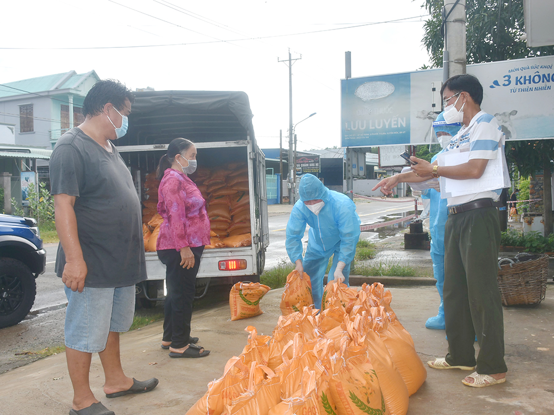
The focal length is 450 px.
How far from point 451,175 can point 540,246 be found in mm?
6836

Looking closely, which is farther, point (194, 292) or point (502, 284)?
point (502, 284)

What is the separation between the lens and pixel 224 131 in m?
6.35

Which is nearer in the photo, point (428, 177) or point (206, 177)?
point (428, 177)

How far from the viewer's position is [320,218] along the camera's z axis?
4.43m

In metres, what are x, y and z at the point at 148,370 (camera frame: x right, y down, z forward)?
(-0.93, 1.19, 3.26)

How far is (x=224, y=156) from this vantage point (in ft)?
21.9

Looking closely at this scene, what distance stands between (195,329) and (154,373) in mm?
1118

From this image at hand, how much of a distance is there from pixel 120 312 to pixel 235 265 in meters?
2.31

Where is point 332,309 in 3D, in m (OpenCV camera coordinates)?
(0.35, 0.64, 2.80)

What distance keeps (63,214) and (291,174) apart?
2640 cm

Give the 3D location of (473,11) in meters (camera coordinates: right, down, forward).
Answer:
(3.71, -3.69, 8.42)

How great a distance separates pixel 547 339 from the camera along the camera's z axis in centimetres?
354

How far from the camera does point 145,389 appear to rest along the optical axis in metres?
2.84

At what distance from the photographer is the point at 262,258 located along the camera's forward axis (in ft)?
19.5

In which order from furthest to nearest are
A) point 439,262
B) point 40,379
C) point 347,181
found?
1. point 347,181
2. point 439,262
3. point 40,379

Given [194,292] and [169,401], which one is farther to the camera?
[194,292]

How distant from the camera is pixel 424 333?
3915mm

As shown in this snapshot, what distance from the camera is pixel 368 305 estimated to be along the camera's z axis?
9.31 ft

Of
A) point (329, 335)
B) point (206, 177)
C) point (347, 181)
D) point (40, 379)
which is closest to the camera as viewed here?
point (329, 335)

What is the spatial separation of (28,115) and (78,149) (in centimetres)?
2716

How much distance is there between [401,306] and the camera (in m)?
4.87

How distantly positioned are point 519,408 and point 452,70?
3.86 m
